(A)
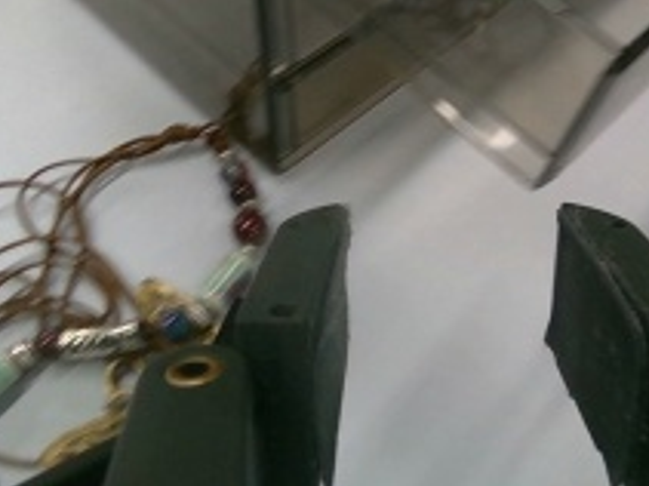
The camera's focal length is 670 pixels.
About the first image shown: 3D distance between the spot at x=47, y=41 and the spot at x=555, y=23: 0.175 m
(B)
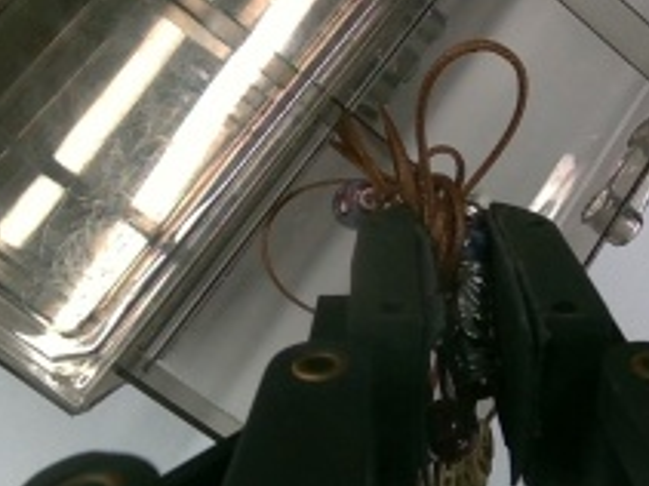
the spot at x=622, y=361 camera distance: 0.070 m
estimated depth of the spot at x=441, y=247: 0.108 m
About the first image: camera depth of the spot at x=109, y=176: 0.189 m
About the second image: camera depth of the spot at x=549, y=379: 0.076 m
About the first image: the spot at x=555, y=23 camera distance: 0.088 m
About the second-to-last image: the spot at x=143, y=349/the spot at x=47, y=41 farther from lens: the spot at x=47, y=41
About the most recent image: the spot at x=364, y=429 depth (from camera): 0.063 m
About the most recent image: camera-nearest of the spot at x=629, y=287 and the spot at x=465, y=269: the spot at x=465, y=269
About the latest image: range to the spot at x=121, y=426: 0.226 m
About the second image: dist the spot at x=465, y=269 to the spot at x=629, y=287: 0.178 m
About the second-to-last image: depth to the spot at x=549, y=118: 0.098 m
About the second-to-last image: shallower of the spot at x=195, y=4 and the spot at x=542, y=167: the spot at x=542, y=167
